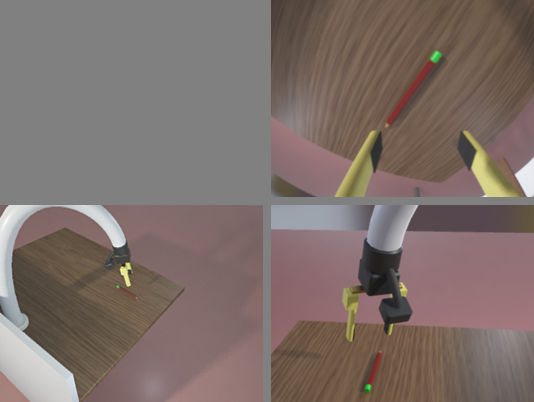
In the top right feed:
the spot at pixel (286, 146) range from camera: 143 cm
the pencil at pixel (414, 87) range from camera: 16 cm
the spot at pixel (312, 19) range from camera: 12 cm
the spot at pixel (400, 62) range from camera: 15 cm
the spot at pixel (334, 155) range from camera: 146 cm
